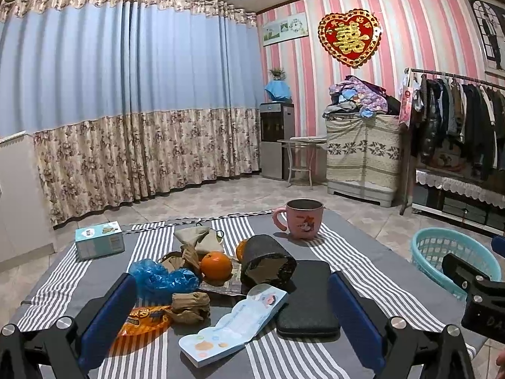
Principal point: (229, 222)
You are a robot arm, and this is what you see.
Q1. With the camera at the origin and axes x right, y down, z forward, what are the coordinates of the pink mug in millimetres?
A1. [142, 18, 442]

Q2. What translation vector, in millimetres, points from the camera to the folded leaflet? Axes: x right, y down, z forward.
A2. [6, 141, 267]

Q3. Can you work out the 3D position of the dark cylinder relative to the camera? Please use x right, y down, z forward and give the numbers in millimetres.
A3. [50, 71, 308]

Q4. What translation vector, in millimetres, points from the camera to the crumpled brown wad? Axes: x right, y down, z forward.
A4. [-48, 110, 255]

Q5. Tell me the coordinates of the orange wrapper in the camera's frame of reference, where the axes are x right, y down, z forward, in millimetres.
A5. [-111, 140, 249]

